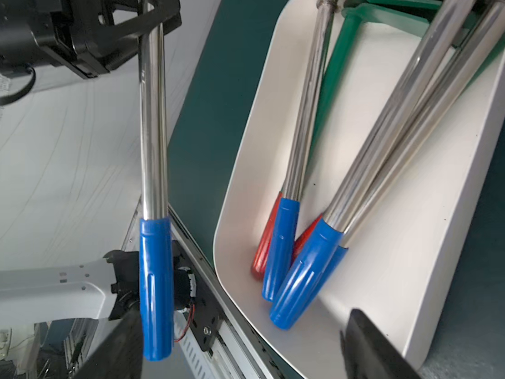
How far is it, along the gripper's heading, from the fingertips to the blue handle at 157,270, in mm? Just the number. 117
How far must the arm move sideways so the gripper is aligned with the blue handle at 157,270, in mm? Just the number. Count right as positive. -65
